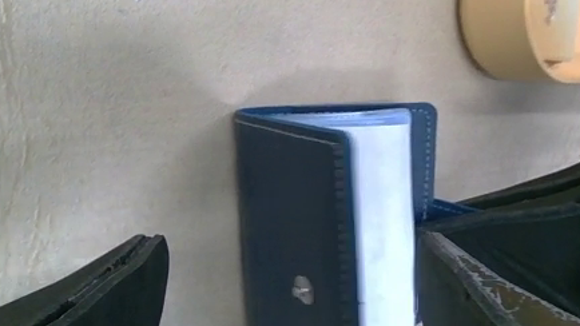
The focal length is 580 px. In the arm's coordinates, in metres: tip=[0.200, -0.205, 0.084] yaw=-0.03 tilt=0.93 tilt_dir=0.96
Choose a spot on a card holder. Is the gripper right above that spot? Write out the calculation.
Card holder: at (297, 194)
Where the gripper would land: (175, 203)
Offset right in the image ≈ 0.023 m
Offset up in the image ≈ 0.008 m
Image right, in the arm's axes = (cos(yaw), sin(yaw)) = (cos(-0.03), sin(-0.03)) = (1.000, -0.030)
Image up, in the arm's axes = (-sin(yaw), cos(yaw)) = (0.030, 1.000)
Move = offset right × image right + offset up × image up = 0.023 × (1.000, -0.030) + 0.008 × (0.030, 1.000) = (0.023, 0.007) m
Goal = tip + move = (0.200, -0.205) + (0.023, 0.007) = (0.223, -0.198) m
Distance to move = √(0.023² + 0.007²) = 0.024 m
Lined up (within 0.02 m)? 0.024 ≥ 0.02, so no
